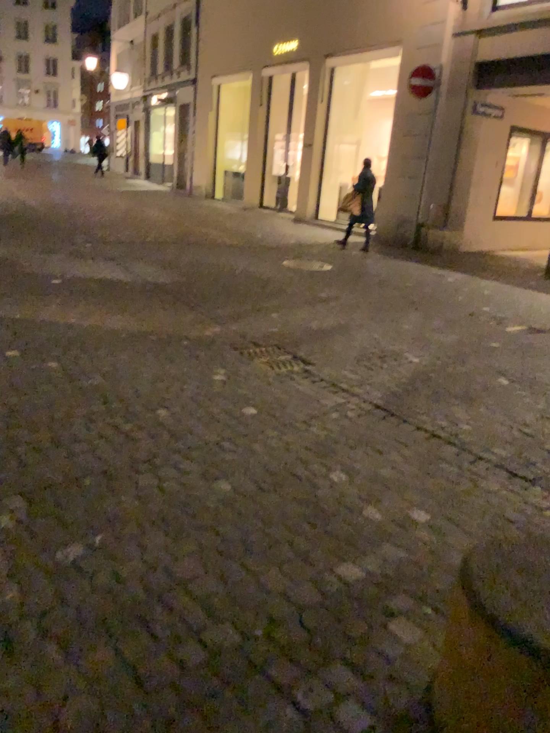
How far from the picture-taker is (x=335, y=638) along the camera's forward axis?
5.68 ft

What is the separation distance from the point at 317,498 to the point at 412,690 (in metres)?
0.99

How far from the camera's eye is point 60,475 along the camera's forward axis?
2.49 metres

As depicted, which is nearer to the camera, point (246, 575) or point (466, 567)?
point (466, 567)

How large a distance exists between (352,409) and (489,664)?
7.49ft

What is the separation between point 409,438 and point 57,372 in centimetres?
208

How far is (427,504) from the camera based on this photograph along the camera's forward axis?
2547 millimetres

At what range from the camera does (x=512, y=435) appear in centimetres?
332

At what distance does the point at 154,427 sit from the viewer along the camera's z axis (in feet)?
9.98

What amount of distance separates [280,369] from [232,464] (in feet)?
4.84

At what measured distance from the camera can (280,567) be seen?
2027mm

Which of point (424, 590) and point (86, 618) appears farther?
point (424, 590)

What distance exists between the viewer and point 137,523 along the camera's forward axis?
2203 millimetres

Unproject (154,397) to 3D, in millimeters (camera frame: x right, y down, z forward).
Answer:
(-669, 222, 3402)

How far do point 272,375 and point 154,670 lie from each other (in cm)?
256

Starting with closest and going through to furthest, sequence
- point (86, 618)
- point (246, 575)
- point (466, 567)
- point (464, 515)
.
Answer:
point (466, 567) → point (86, 618) → point (246, 575) → point (464, 515)

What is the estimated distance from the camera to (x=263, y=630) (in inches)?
68.2

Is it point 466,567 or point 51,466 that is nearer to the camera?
point 466,567

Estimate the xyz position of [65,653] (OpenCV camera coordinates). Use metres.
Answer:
(-0.55, 0.78, 1.60)

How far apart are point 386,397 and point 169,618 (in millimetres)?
2310

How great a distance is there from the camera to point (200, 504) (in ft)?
7.78

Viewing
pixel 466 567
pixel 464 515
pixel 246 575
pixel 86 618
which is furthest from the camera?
pixel 464 515

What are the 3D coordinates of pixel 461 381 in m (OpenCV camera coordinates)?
(1.28, 0.15, 4.13)
